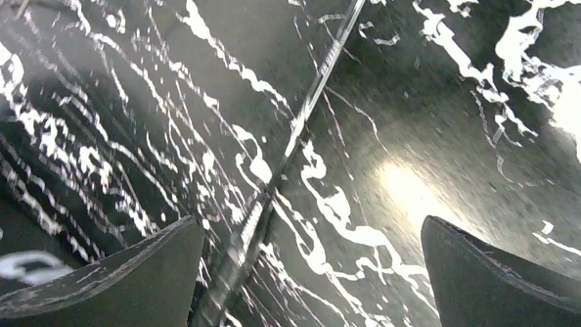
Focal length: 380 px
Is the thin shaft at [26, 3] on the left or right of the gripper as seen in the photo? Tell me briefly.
Easy: left.

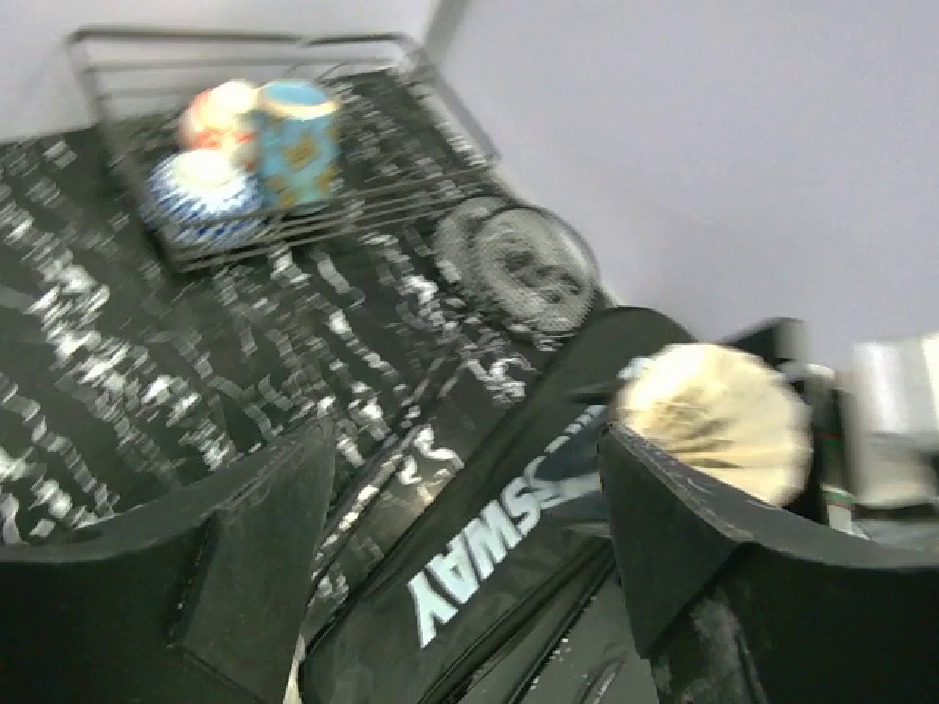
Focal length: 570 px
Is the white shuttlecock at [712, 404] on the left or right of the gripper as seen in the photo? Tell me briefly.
Easy: right.

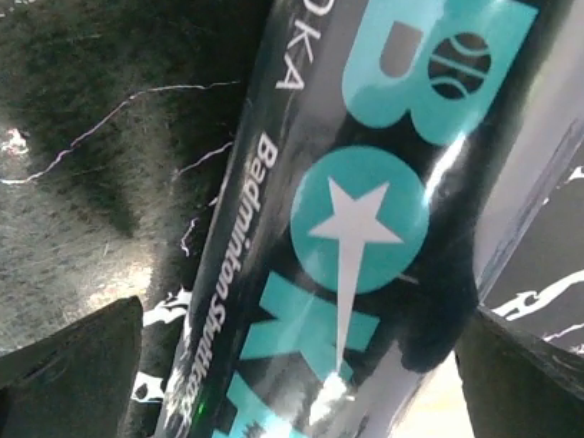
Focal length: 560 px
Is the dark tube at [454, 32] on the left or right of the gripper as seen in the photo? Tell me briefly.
Easy: right.

